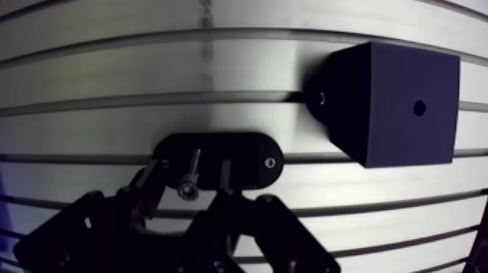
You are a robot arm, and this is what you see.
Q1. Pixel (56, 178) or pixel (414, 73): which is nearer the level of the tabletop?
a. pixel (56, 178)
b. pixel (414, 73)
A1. a. pixel (56, 178)

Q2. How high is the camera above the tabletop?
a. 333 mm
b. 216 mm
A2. b. 216 mm

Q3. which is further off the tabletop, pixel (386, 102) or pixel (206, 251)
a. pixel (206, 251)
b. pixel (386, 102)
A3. a. pixel (206, 251)

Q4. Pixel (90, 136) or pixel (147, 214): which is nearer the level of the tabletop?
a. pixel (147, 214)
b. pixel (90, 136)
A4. b. pixel (90, 136)

